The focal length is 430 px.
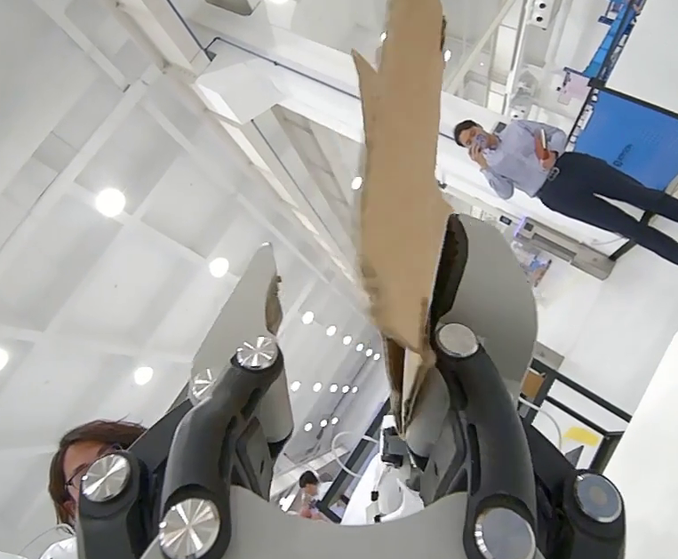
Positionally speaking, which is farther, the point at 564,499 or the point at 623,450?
the point at 623,450

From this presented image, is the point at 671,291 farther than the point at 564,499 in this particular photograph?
Yes

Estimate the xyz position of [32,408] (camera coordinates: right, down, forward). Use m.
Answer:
(-2.474, 1.043, 3.579)

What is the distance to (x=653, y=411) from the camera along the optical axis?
23.14 inches

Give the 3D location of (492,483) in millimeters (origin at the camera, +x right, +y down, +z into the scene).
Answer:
(24, 33, 68)

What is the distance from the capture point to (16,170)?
2.704 meters

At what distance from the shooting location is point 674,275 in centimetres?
266.8

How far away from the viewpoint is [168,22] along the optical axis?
2.532 m

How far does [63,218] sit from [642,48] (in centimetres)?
425.6

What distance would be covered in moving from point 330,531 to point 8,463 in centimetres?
469.3

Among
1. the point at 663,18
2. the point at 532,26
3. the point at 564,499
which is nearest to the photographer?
the point at 564,499

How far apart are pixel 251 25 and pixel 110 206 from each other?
1698 mm

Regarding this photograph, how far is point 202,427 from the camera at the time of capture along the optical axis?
8.0 centimetres

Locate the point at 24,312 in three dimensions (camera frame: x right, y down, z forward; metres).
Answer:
(-2.293, 0.250, 3.198)

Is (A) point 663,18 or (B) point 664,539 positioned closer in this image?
(B) point 664,539

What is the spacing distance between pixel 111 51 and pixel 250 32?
91.2 cm

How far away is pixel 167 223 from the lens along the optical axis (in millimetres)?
3764

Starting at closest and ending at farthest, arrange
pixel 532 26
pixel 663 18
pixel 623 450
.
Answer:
pixel 623 450
pixel 663 18
pixel 532 26

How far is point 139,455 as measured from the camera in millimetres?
83

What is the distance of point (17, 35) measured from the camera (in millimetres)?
2384

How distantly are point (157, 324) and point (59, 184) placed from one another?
1637mm

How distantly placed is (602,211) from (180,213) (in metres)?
3.302

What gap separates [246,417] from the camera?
0.086 metres
